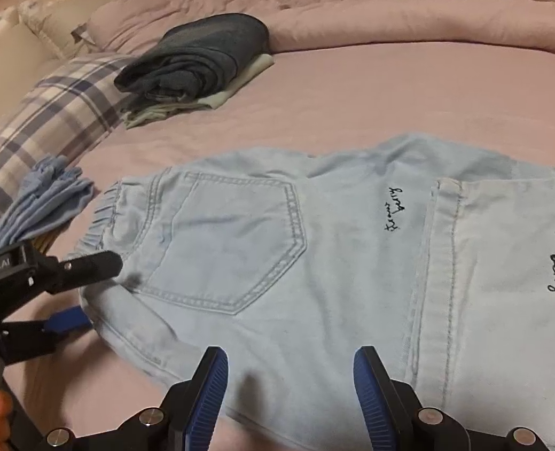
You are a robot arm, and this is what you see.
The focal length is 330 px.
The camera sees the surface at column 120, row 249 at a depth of 244 millimeters.
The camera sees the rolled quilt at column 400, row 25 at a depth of 447 millimeters.
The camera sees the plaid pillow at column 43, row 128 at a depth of 495 millimeters.
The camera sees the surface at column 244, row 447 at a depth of 124 millimeters.
